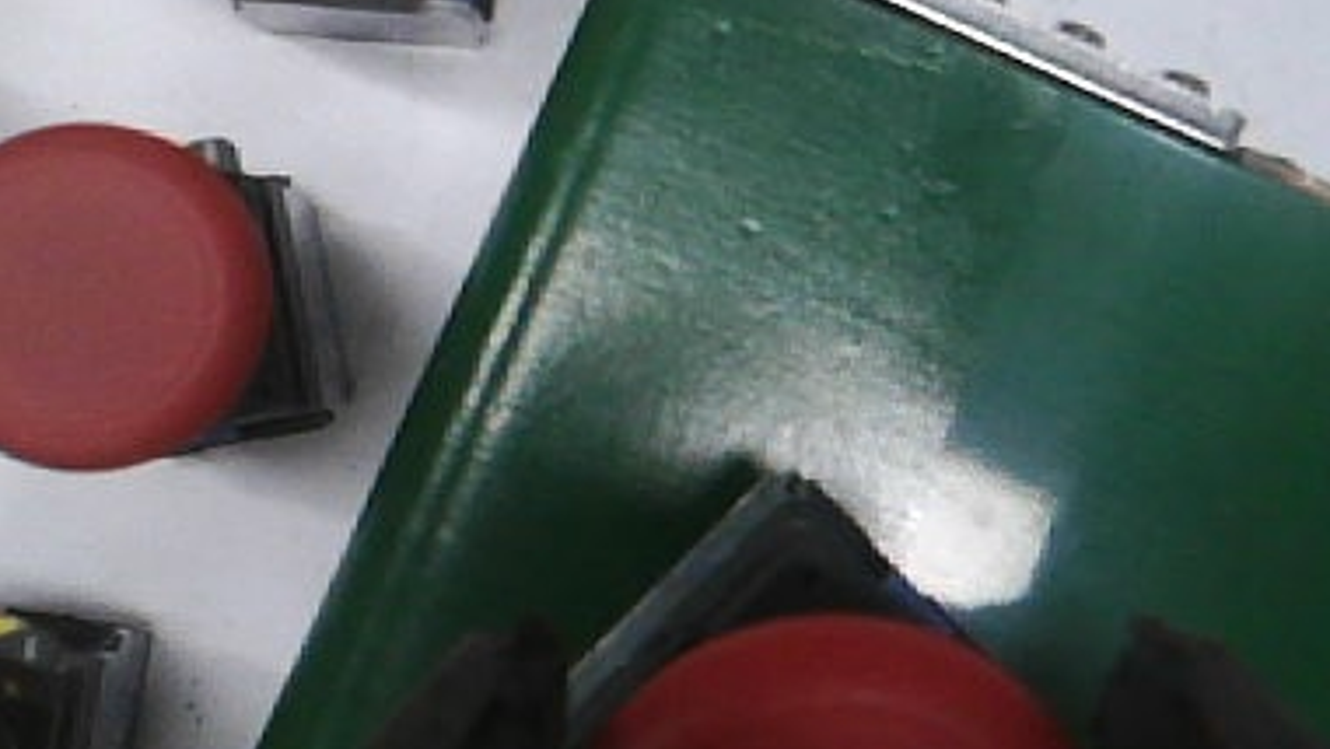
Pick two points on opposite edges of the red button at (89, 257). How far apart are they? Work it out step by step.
True span ≈ 3.7 cm
Opposite edges: (89, 127), (89, 467)
Span in pixels = 467 - 127 = 340 px
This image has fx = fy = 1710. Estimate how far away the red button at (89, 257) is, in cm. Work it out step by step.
Depth = focal length · true span / span in pixels = 1710 · 3.7 / 340 = 18.6 cm
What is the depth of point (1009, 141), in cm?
20.6
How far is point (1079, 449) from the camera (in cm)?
20.6
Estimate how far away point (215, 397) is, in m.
0.191
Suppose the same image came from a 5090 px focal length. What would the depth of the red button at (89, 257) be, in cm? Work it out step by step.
Depth = focal length · true span / span in pixels = 5090 · 3.7 / 340 = 55.4 cm
